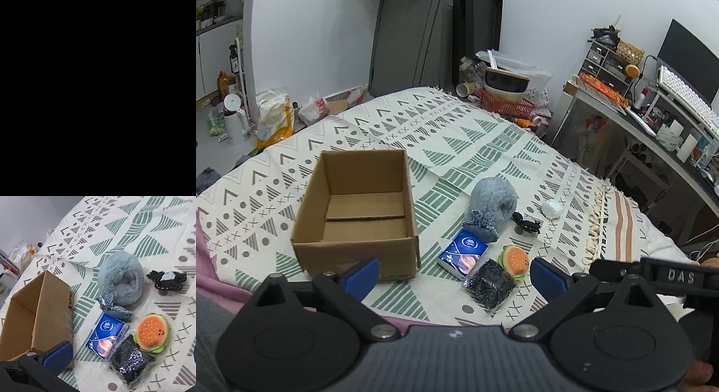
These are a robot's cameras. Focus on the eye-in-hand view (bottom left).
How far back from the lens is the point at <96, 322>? 369 mm
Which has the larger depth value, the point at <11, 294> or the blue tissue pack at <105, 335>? the point at <11, 294>
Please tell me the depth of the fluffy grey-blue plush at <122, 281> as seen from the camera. 304 mm
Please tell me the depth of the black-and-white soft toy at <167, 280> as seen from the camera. 292 mm
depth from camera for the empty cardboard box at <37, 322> 313 mm
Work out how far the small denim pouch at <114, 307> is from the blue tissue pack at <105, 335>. 51 mm
